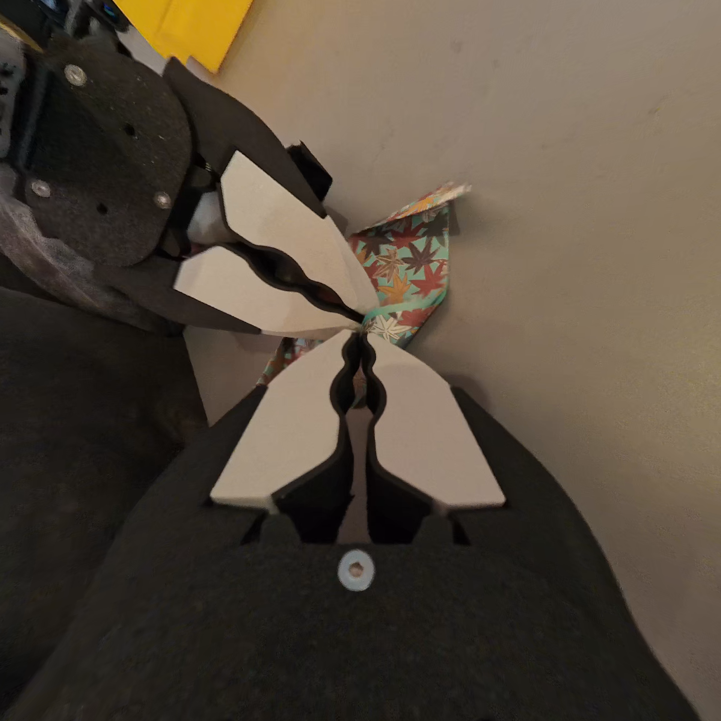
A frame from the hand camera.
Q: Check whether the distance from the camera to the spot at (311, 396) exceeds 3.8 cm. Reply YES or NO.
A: YES
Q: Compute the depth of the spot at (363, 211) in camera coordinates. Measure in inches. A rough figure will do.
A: 7
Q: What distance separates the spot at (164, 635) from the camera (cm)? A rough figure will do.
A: 4
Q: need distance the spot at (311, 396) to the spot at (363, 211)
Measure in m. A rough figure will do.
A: 0.13
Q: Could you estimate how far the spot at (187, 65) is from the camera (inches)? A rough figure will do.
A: 13
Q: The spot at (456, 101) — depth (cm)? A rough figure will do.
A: 15
